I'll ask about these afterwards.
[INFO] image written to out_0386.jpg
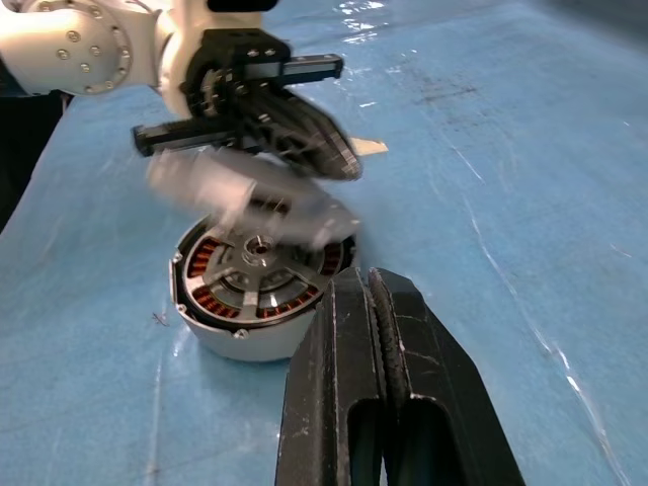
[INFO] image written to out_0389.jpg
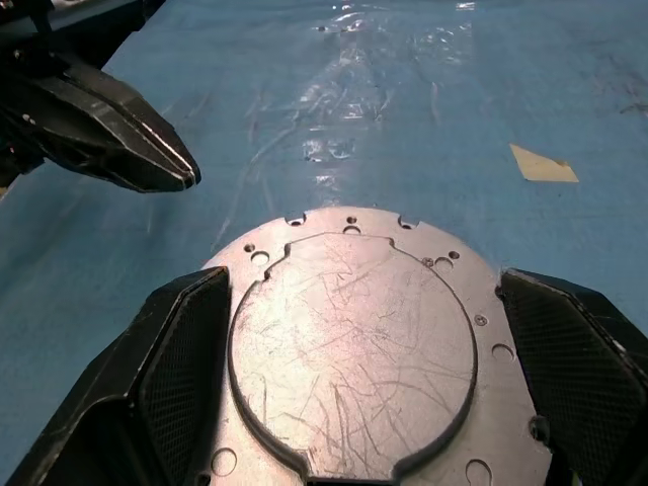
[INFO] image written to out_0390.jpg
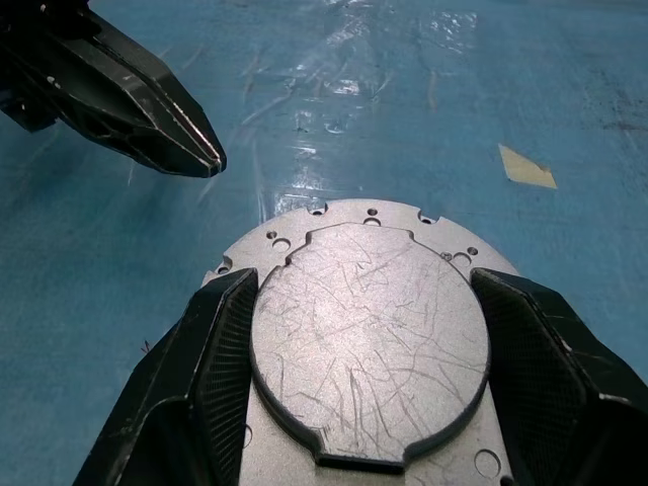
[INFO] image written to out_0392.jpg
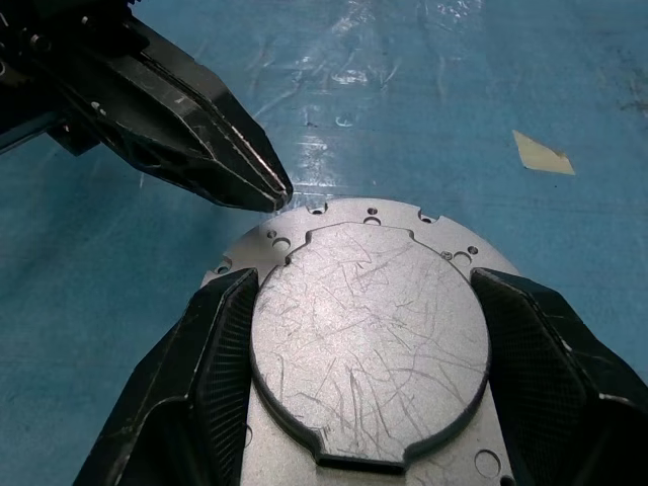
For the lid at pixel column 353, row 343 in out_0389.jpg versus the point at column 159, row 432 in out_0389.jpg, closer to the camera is the point at column 159, row 432 in out_0389.jpg.
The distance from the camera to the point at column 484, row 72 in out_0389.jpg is 25.7 centimeters.
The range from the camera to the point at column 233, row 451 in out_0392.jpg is 7.1 centimeters.
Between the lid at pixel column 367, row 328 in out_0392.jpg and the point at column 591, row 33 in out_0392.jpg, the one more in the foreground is the lid at pixel column 367, row 328 in out_0392.jpg.
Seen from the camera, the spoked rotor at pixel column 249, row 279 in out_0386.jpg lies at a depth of 18.5 centimeters.
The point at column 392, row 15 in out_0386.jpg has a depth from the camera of 50.6 centimeters.
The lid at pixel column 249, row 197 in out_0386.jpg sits 16.2 centimeters from the camera.
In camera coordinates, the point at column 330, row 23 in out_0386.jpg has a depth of 51.5 centimeters.
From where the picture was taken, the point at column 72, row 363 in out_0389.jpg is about 14.0 centimeters away.
